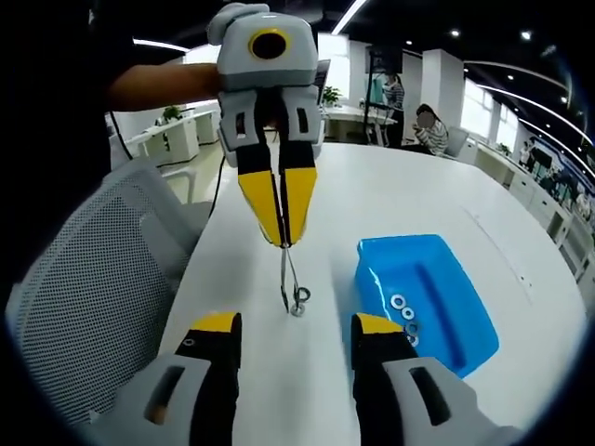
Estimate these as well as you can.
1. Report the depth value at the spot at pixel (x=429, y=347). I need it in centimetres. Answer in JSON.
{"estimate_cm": 14.4}
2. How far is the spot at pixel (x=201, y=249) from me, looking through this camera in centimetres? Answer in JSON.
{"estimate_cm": 26.0}
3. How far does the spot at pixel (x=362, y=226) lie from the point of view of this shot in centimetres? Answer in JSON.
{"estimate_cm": 30.5}
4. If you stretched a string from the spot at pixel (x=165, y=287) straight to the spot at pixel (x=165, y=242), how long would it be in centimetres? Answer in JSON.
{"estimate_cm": 6.5}
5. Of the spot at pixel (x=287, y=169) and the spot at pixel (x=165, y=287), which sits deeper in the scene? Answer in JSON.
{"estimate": "spot at pixel (x=165, y=287)"}
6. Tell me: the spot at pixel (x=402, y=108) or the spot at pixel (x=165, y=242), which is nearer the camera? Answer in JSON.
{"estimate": "spot at pixel (x=165, y=242)"}
